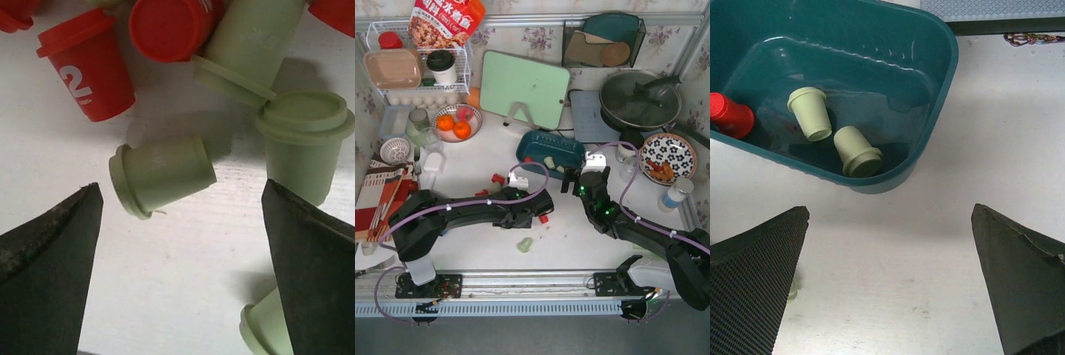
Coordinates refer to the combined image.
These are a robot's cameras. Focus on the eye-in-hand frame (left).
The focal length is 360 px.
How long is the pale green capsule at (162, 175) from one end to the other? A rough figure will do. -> approximately 42 mm
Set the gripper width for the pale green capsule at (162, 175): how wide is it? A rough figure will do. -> approximately 27 mm
